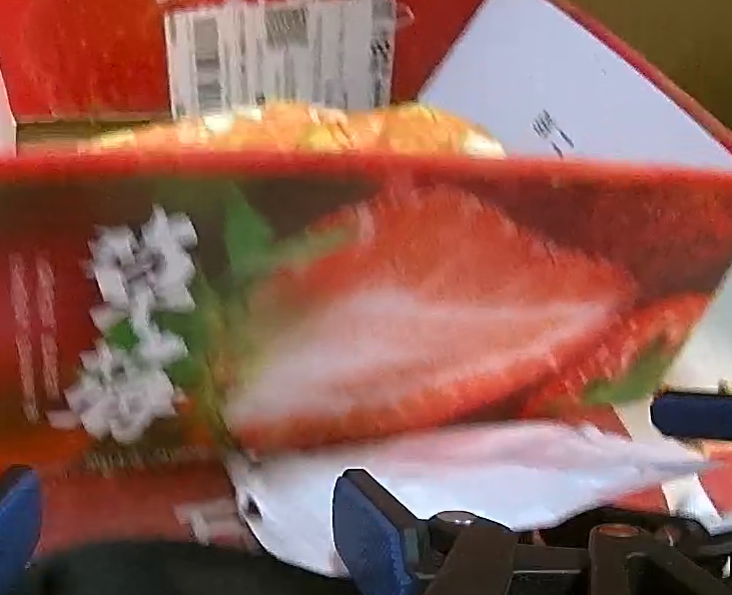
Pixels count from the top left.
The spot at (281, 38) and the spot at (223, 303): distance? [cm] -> 23.3
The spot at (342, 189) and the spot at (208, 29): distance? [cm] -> 22.5
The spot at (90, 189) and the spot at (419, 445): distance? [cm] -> 16.6
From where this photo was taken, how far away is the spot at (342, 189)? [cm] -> 19.2
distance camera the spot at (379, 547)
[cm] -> 11.4
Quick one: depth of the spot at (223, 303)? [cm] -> 20.5
